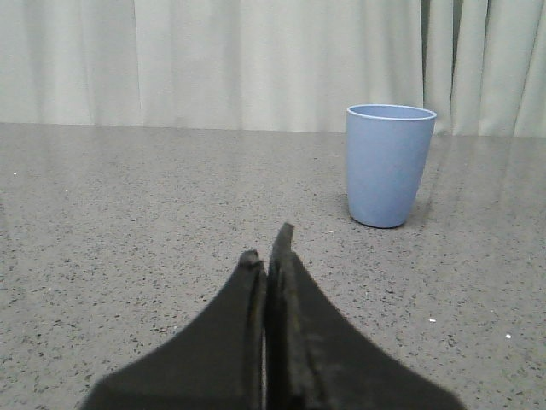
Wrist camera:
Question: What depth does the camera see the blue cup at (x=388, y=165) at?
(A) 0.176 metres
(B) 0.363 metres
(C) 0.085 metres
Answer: (B)

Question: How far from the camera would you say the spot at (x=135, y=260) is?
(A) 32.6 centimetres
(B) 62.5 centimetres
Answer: (A)

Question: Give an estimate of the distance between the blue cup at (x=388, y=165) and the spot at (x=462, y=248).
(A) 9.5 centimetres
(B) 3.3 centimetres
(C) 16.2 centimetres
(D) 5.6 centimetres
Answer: (A)

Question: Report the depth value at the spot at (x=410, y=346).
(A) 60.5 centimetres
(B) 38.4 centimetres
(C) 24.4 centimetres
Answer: (C)

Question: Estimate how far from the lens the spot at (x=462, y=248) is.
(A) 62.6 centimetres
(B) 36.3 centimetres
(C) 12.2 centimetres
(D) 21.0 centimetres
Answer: (B)

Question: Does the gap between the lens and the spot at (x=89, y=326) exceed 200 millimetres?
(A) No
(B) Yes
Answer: (B)

